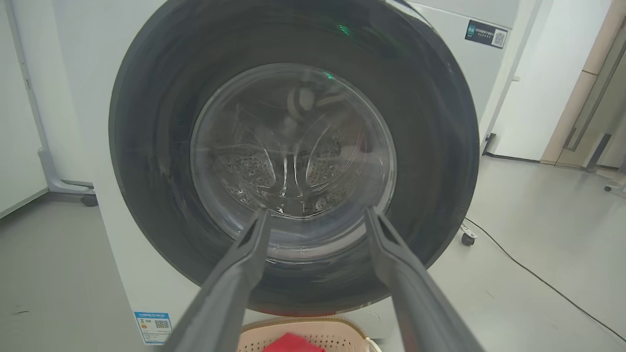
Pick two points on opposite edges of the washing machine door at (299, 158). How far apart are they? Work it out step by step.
Physical span ~ 45.0 cm
Endpoints: (112, 158), (479, 158)
Span in pixels = 479 - 112 = 367 px
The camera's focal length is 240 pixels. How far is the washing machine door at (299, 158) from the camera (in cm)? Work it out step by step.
Depth = focal length * physical span / span in pixels = 240 * 45.0 / 367 = 29.4 cm
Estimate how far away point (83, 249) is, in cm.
72.1
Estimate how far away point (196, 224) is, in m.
0.36
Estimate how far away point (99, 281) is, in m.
0.63
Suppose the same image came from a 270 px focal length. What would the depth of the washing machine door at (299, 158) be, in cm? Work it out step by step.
Depth = focal length * physical span / span in pixels = 270 * 45.0 / 367 = 33.1 cm
